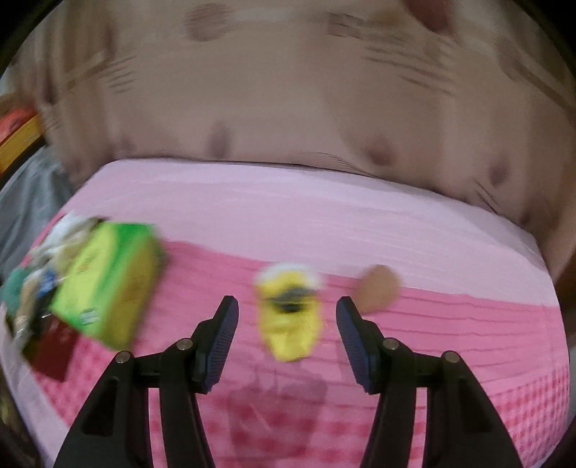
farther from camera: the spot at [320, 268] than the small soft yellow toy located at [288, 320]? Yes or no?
yes
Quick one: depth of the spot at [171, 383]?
5.7 cm from the camera.
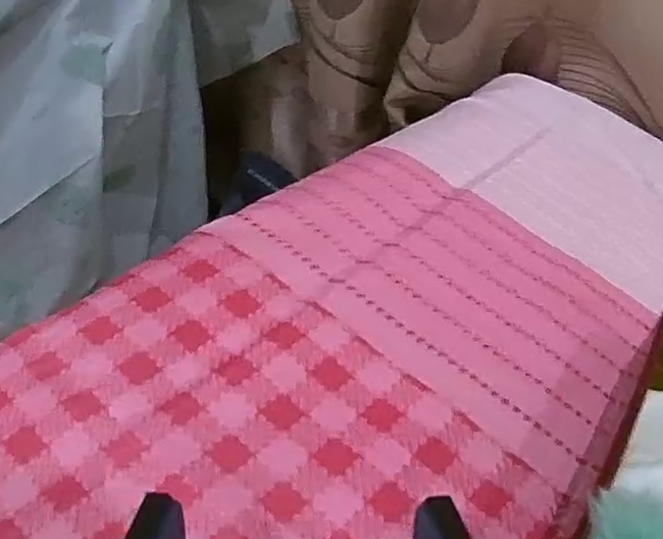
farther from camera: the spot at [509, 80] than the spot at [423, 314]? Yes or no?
yes
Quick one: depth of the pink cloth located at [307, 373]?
23.4 cm from the camera.
